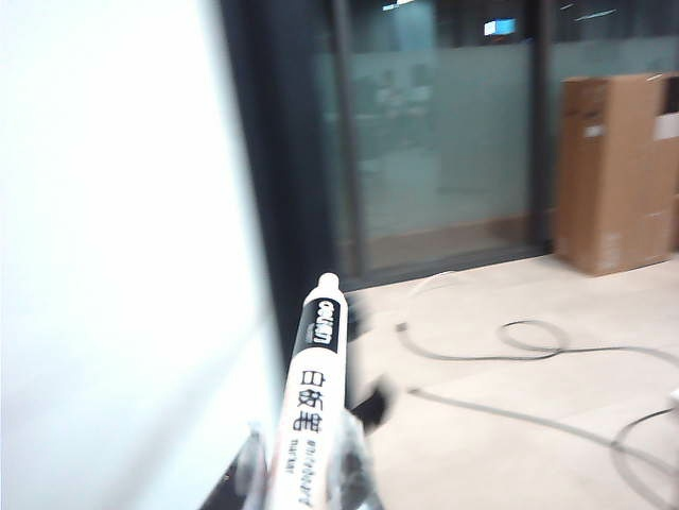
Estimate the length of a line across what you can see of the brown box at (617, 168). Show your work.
True size ≈ 95.8 cm
Edges: (612, 271), (623, 76)
Apparent size = sqrt((623 - 612)^2 + (271 - 76)^2) = 195 px
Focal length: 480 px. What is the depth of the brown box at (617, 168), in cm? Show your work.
Distance = focal length * true size / apparent size = 480 * 95.8 / 195 = 235.8 cm
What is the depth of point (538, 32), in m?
2.372
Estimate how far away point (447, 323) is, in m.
2.213
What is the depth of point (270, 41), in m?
0.178
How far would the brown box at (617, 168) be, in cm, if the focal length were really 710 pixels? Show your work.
Distance = focal length * true size / apparent size = 710 * 95.8 / 195 = 348.8 cm
